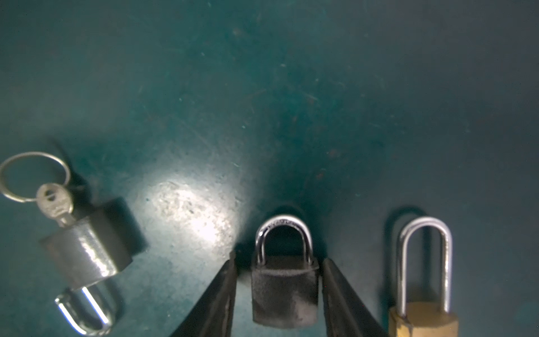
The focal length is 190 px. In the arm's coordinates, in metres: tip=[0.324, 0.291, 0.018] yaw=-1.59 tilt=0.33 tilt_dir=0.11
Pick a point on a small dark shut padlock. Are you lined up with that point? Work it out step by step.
Small dark shut padlock: at (284, 292)
Spot straight below the gripper: (277, 270)
Gap right in the picture ≈ 0.004 m
Gap up in the picture ≈ -0.004 m
Picture right, in the arm's axes = (cos(yaw), sin(yaw)) = (cos(-1.59), sin(-1.59)) = (-0.019, -1.000)
Picture up, in the arm's axes = (-sin(yaw), cos(yaw)) = (1.000, -0.019)
Move = gap right * picture right + gap up * picture up = 0.004 * (-0.019, -1.000) + (-0.004) * (1.000, -0.019) = (-0.004, -0.004) m
Target = tip + move = (0.324, 0.291) + (-0.004, -0.004) = (0.320, 0.287) m
Length of the move = sqrt((-0.004)^2 + (-0.004)^2) = 0.006 m
Lined up (within 0.02 m)? 0.006 < 0.02, so yes
